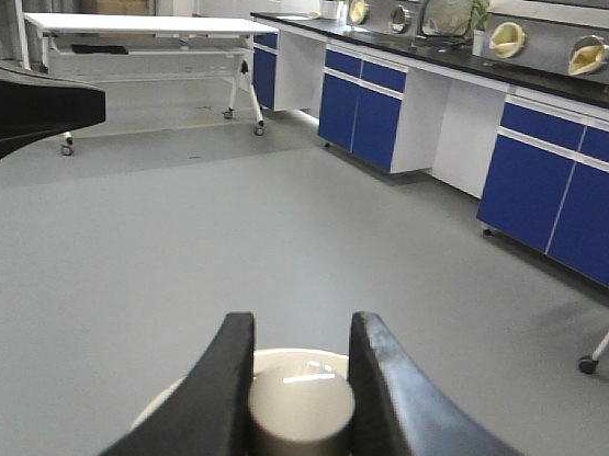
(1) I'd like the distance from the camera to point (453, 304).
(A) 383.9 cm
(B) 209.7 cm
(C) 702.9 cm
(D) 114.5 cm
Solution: (B) 209.7 cm
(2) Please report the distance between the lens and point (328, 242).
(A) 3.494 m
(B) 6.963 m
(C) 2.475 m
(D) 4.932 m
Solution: (C) 2.475 m
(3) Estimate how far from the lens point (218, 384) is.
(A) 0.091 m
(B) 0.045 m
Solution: (A) 0.091 m
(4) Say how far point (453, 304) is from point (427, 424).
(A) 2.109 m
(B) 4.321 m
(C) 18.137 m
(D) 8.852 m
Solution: (A) 2.109 m
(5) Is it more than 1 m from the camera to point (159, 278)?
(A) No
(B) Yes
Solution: (B) Yes
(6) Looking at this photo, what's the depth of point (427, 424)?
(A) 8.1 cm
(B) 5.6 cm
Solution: (A) 8.1 cm
